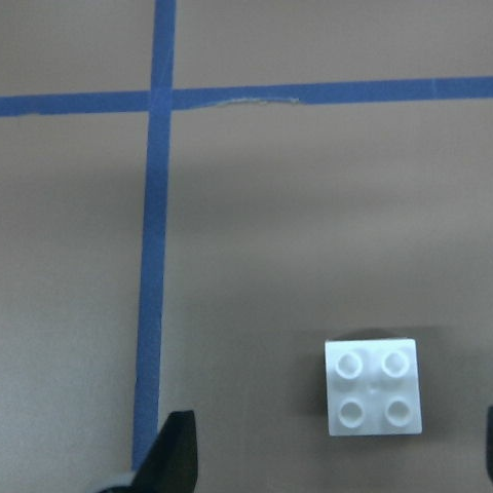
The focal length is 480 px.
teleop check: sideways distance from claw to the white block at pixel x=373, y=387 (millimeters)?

12 to the right

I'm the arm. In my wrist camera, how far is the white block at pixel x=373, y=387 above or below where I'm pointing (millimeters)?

8 up

